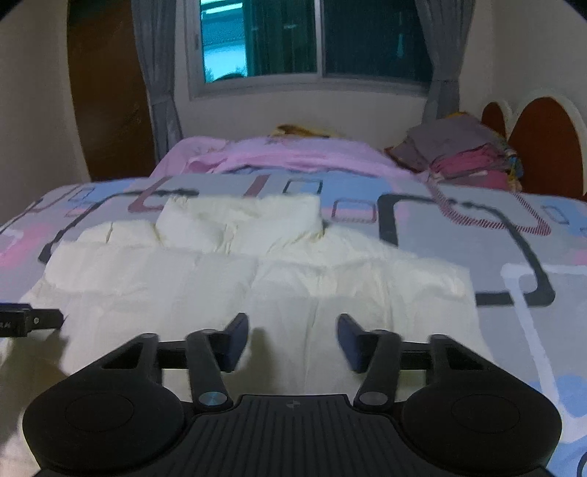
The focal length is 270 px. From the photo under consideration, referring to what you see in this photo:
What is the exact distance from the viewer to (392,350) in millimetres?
80

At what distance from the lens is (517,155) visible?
97.9 cm

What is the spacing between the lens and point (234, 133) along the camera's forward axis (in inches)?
68.06

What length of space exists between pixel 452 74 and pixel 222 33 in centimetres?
155.3

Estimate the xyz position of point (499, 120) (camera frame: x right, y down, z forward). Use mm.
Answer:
(1274, -823, 1175)

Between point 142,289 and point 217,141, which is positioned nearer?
point 142,289

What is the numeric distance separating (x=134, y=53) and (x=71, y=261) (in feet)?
6.667

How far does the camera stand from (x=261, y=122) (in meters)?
1.674

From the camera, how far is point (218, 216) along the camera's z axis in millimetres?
340

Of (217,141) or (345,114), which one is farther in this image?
(345,114)

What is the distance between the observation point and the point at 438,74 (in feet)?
4.209

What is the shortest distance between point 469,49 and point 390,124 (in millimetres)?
860

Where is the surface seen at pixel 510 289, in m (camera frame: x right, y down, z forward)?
(0.261, 0.042, 0.251)

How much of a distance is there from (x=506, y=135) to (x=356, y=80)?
39.68 inches

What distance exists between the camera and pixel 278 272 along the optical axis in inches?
9.06

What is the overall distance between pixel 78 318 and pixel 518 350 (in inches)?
16.71

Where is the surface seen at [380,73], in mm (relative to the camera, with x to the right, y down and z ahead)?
(583, -1185, 1448)

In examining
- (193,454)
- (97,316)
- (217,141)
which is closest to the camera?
(193,454)

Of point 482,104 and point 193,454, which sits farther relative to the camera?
point 482,104

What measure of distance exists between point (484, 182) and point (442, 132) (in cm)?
41.6

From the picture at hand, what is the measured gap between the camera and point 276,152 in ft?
2.246

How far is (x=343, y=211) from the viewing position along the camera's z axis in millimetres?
404

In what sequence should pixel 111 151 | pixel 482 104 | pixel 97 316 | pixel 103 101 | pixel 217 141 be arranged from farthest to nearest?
pixel 111 151 → pixel 103 101 → pixel 482 104 → pixel 217 141 → pixel 97 316
